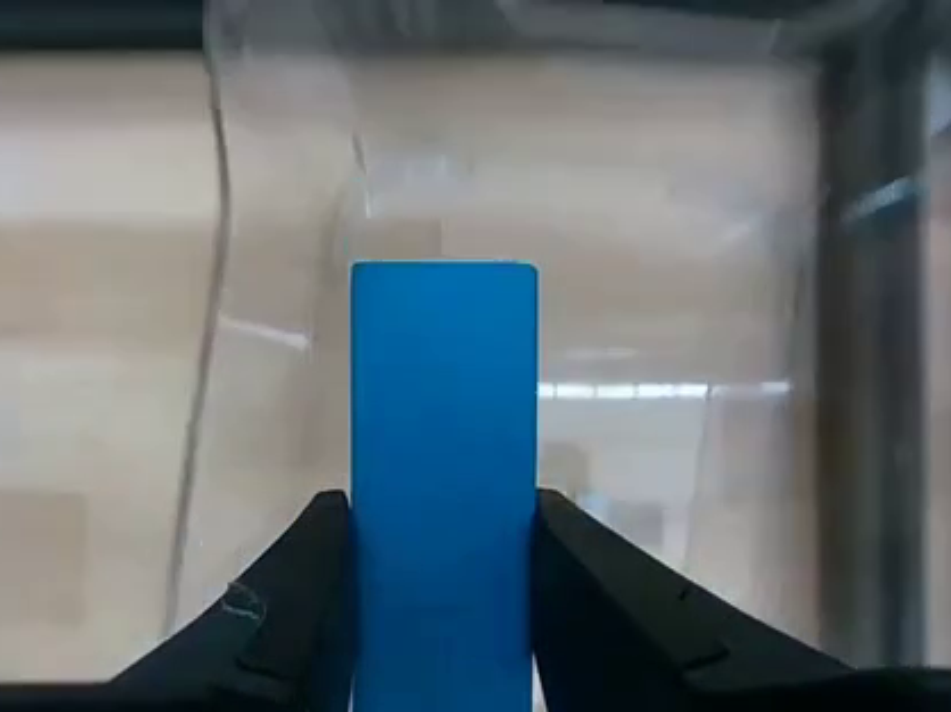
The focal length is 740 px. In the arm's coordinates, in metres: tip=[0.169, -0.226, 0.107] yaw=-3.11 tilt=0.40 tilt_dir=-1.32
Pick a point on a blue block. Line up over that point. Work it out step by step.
Blue block: at (442, 315)
Going straight down, the gripper lands at: (451, 528)
Gap right in the image ≈ -0.001 m
Gap up in the image ≈ 0.028 m
Image right, in the arm's axes = (cos(yaw), sin(yaw)) = (cos(-3.11), sin(-3.11)) = (-1.000, -0.032)
Image up, in the arm's axes = (-sin(yaw), cos(yaw)) = (0.032, -1.000)
Move = gap right × image right + gap up × image up = -0.001 × (-1.000, -0.032) + 0.028 × (0.032, -1.000) = (0.002, -0.028) m
Goal = tip + move = (0.169, -0.226) + (0.002, -0.028) = (0.171, -0.254) m
Distance to move = √(0.002² + (-0.028)²) = 0.028 m
Already lined up (within 0.02 m)? 0.028 ≥ 0.02, so no
